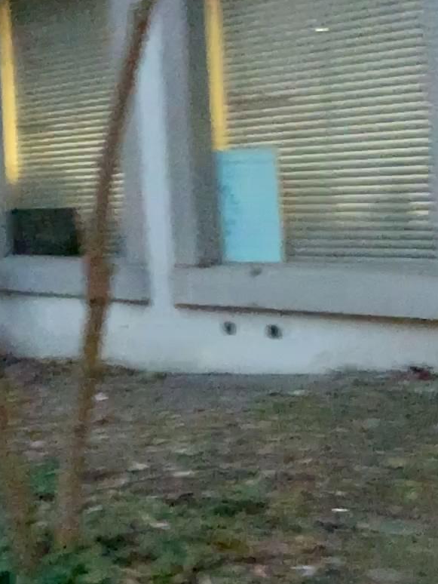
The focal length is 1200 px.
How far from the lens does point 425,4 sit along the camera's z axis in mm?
4966

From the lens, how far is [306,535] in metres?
3.47

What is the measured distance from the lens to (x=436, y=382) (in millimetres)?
5072

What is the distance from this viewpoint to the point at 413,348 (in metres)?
5.15

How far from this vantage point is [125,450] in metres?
4.33

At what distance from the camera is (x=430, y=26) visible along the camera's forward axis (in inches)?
195
